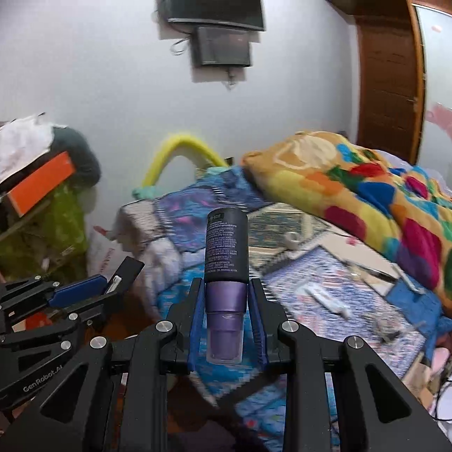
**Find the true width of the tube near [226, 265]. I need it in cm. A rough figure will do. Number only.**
2

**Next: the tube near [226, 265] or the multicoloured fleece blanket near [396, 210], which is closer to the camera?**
tube

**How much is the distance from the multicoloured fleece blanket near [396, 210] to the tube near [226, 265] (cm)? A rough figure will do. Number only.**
58

